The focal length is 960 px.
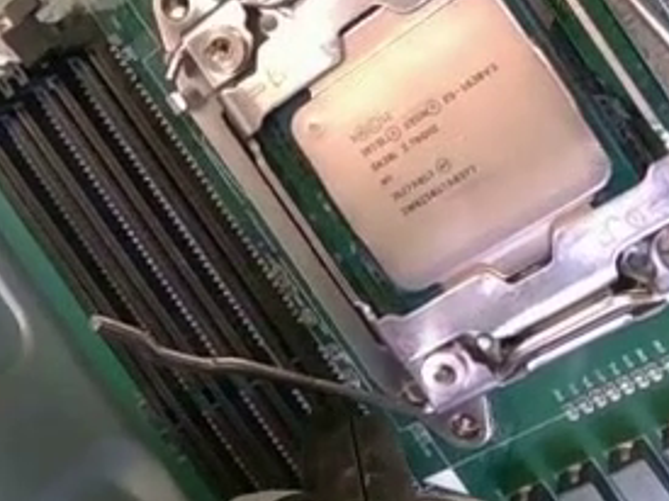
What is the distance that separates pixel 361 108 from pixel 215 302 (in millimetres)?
51

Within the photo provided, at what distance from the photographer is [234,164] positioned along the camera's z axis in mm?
178

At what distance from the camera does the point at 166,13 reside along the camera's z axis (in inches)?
6.90

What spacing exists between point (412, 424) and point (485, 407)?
15mm

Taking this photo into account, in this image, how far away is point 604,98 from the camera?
156 mm

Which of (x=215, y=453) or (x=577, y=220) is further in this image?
(x=215, y=453)

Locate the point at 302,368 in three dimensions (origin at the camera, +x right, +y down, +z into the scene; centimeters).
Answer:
(-0.6, 2.3, 19.0)

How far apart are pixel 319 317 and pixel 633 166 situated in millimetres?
64

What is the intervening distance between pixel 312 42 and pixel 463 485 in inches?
3.55

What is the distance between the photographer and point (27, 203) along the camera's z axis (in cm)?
19.1

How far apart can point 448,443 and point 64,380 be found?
0.262ft

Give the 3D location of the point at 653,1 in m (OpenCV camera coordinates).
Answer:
(0.050, -0.039, 0.152)

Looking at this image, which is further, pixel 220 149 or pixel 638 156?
pixel 220 149

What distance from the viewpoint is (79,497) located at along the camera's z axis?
190 mm

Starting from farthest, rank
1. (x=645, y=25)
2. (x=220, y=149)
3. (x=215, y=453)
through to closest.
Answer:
(x=215, y=453) → (x=220, y=149) → (x=645, y=25)

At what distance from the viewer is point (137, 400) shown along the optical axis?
0.671ft

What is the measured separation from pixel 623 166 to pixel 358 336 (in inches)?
2.28

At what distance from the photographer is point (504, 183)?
0.16m

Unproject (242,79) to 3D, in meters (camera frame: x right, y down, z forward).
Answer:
(-0.017, -0.031, 0.171)

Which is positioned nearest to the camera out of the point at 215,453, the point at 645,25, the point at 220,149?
the point at 645,25

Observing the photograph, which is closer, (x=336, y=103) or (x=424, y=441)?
(x=336, y=103)

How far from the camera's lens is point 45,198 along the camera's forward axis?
0.19 m

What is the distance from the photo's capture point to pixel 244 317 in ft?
0.62
